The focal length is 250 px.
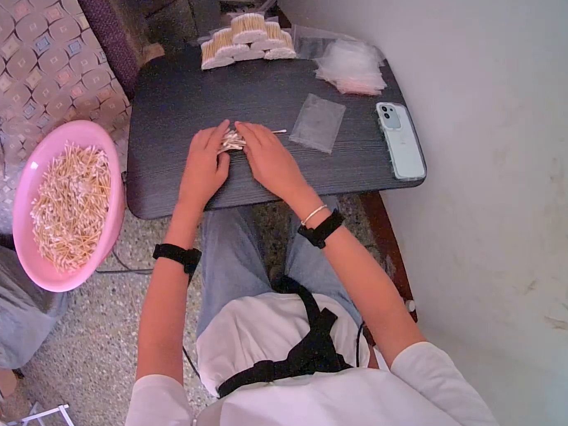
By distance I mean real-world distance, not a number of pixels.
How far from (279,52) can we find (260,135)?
0.210 m

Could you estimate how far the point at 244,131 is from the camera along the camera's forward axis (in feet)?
1.302

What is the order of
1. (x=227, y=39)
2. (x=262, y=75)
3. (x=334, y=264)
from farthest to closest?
(x=262, y=75) > (x=227, y=39) > (x=334, y=264)

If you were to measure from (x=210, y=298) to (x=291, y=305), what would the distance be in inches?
7.03

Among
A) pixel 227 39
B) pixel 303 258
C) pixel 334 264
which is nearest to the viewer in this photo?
pixel 334 264

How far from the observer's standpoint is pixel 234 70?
46.2cm

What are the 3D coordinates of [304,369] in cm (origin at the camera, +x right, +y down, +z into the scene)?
(3.3, 23.7, 33.2)

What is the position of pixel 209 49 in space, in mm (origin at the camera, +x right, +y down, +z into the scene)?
(-150, -341, 428)

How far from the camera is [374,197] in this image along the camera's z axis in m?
0.847

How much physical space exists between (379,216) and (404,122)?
0.444 meters

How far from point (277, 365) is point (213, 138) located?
0.370m

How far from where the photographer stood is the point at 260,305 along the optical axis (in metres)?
0.436

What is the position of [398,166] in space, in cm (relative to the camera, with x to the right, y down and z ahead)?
(21.6, -9.0, 43.8)

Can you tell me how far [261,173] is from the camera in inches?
15.19

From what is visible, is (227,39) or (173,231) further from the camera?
(227,39)

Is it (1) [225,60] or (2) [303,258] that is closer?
(1) [225,60]

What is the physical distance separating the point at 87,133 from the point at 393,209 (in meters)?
0.837

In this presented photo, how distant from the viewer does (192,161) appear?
14.72 inches

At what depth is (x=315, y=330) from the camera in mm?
380

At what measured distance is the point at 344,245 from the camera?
0.348 metres

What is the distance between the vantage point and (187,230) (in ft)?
1.191

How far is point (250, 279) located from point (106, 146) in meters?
0.399

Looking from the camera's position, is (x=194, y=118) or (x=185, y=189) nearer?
(x=185, y=189)
